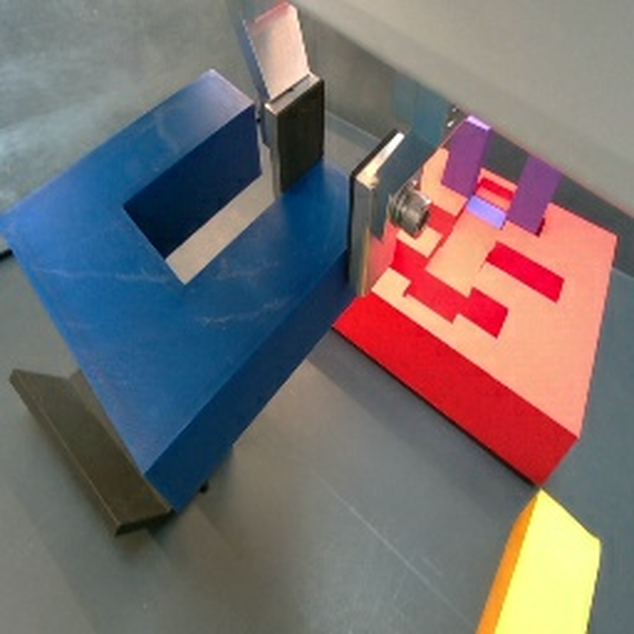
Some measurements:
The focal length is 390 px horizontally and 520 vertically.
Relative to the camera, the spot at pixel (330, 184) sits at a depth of 6 in.
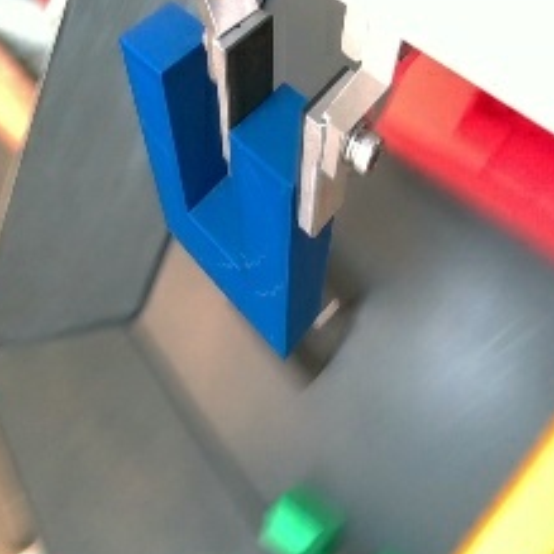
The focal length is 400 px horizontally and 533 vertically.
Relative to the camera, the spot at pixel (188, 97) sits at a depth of 7 in.
